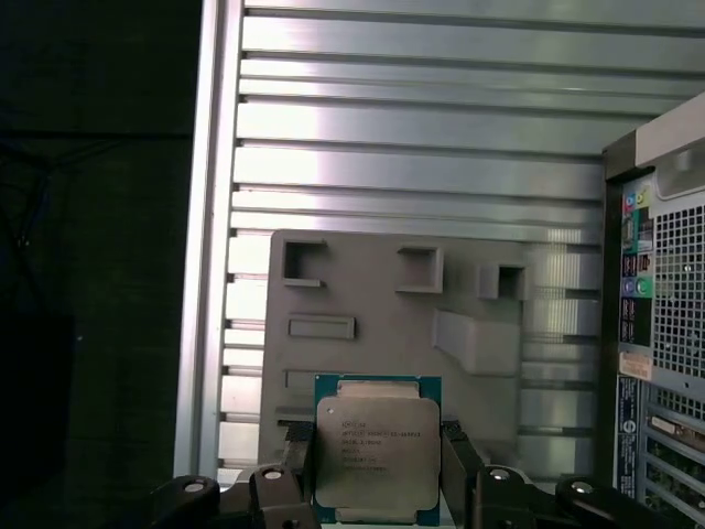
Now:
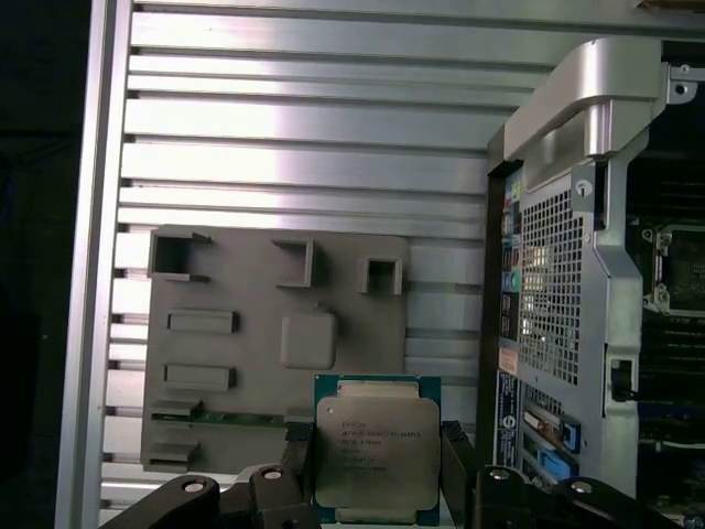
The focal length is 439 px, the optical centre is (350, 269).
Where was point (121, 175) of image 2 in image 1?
[233, 180]
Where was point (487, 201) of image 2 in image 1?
[604, 206]
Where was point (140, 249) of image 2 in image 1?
[257, 254]
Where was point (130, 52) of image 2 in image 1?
[241, 56]
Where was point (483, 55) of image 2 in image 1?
[594, 61]
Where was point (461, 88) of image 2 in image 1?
[572, 94]
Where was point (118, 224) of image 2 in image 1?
[230, 228]
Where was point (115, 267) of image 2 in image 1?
[228, 272]
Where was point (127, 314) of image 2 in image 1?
[236, 319]
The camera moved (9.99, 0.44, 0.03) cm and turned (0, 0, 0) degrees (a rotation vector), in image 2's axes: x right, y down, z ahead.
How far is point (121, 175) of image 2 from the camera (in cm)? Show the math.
Same point in image 1: (233, 180)
Lens distortion: small
With the camera's turn undone = (233, 180) rotated by (0, 0, 0) degrees = (233, 180)
Parallax in x = 233 - 121 = 112 px
Pixels from centre = 233 - 350 = -117 px
Depth = (focal length * move right - pixels from centre * move ahead) / parallax = (439 * 9.99 - (-117) * 0.03) / 112 = (4385.61 - (-3.51)) / 112 = 4389.12 / 112 = 39.2 cm
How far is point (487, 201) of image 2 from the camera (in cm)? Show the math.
Same point in image 1: (604, 206)
Lens distortion: small
With the camera's turn undone = (604, 206) rotated by (0, 0, 0) degrees = (604, 206)
Parallax in x = 604 - 487 = 117 px
Pixels from centre = 604 - 350 = 254 px
Depth = (focal length * move right - pixels from centre * move ahead) / parallax = (439 * 9.99 - 254 * 0.03) / 117 = (4385.61 - 7.62) / 117 = 4377.99 / 117 = 37.4 cm
